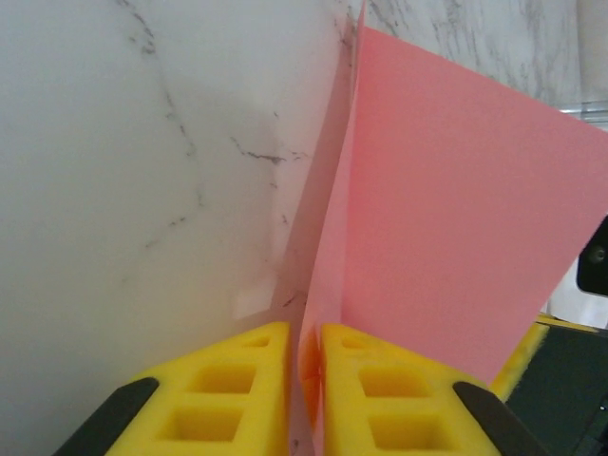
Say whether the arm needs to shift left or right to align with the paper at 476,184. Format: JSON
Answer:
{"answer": "right"}
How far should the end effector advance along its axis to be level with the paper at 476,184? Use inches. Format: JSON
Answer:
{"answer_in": 1.6}
